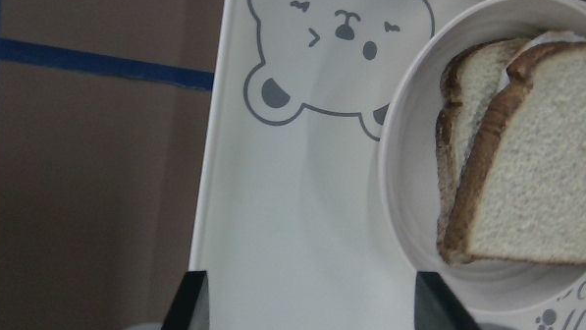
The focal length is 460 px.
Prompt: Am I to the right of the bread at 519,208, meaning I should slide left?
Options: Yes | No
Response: No

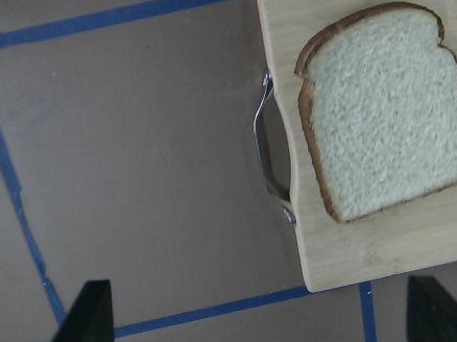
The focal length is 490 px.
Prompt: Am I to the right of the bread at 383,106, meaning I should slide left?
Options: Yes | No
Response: No

